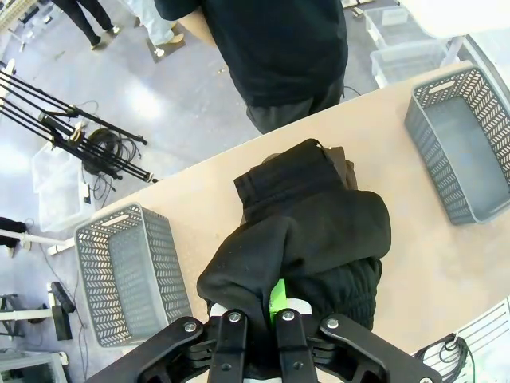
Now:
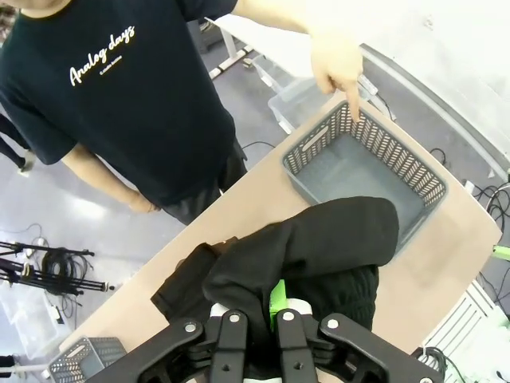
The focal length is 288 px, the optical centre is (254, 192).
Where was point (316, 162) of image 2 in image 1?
[432, 110]
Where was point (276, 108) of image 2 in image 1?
[376, 61]
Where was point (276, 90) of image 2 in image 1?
[379, 46]
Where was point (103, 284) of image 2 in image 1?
[147, 174]
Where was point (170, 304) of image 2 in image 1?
[256, 190]
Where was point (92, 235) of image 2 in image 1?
[150, 125]
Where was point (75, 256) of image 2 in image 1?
[125, 140]
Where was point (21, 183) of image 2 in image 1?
[91, 60]
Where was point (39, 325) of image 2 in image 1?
[63, 200]
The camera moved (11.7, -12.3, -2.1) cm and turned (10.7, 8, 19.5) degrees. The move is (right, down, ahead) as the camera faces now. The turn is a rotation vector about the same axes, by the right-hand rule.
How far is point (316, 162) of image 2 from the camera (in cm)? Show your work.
Match in image 1: (432, 110)
Lens distortion: too large to triangulate
Depth ~ 69.5 cm
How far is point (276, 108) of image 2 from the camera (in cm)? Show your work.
Match in image 1: (376, 61)
Lens distortion: too large to triangulate
Depth ~ 162.5 cm
